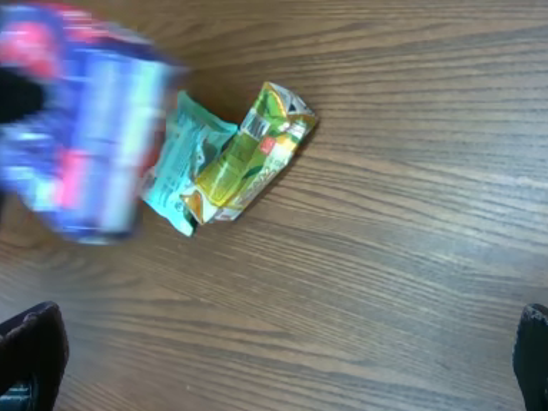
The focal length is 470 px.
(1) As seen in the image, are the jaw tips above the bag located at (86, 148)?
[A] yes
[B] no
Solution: [B] no
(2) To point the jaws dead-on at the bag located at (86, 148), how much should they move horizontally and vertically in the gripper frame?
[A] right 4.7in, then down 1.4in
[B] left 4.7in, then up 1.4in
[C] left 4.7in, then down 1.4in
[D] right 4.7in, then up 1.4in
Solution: [C] left 4.7in, then down 1.4in
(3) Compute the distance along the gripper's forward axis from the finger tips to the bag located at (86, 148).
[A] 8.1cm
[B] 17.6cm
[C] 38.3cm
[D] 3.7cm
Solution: [B] 17.6cm
